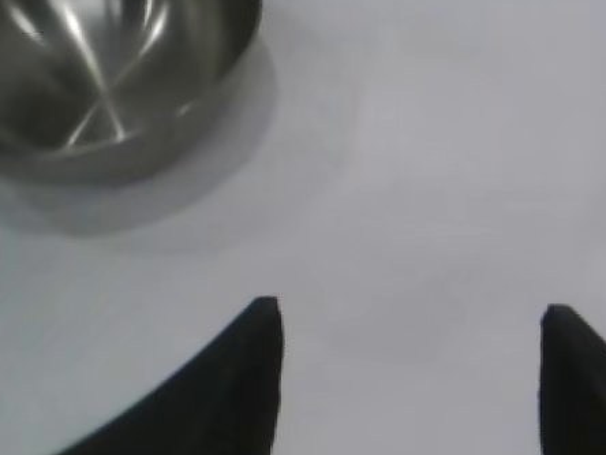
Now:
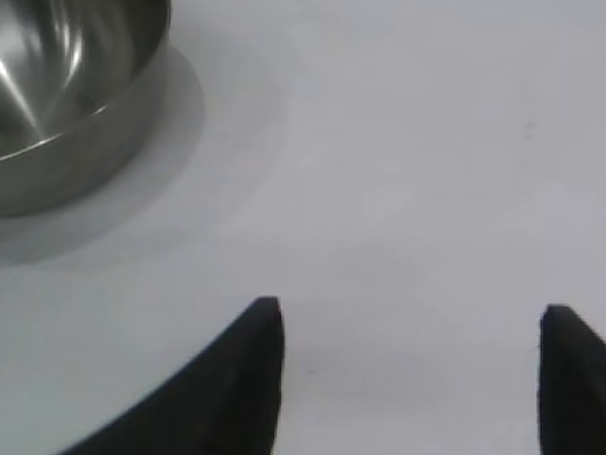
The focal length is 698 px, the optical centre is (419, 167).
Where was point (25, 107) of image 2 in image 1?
[95, 69]
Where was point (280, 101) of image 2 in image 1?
[349, 111]
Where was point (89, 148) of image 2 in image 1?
[155, 143]
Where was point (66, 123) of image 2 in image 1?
[136, 95]
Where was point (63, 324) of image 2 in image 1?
[101, 311]
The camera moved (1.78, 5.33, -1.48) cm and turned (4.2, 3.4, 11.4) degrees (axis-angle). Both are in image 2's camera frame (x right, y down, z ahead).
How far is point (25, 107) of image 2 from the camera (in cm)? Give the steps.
Same point in image 1: (95, 69)
Lens distortion: small
Corrected for the turn = (95, 69) rotated by (-4.2, -3.4, -11.4) degrees = (37, 190)
Disparity in y = 190 - 107 = 83 px
Pixels from centre = 190 - 167 = 23 px
Depth = (focal length · move down - pixels from centre · move ahead) / disparity = (698 · 5.33 - 23 · (-1.48)) / 83 = (3720.34 - (-34.04)) / 83 = 3754.38 / 83 = 45.2 cm
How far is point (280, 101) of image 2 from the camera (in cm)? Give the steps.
Same point in image 1: (349, 111)
Lens distortion: small
Corrected for the turn = (349, 111) rotated by (-4.2, -3.4, -11.4) degrees = (303, 181)
Disparity in y = 181 - 101 = 80 px
Pixels from centre = 181 - 167 = 14 px
Depth = (focal length · move down - pixels from centre · move ahead) / disparity = (698 · 5.33 - 14 · (-1.48)) / 80 = (3720.34 - (-20.72)) / 80 = 3741.06 / 80 = 46.8 cm
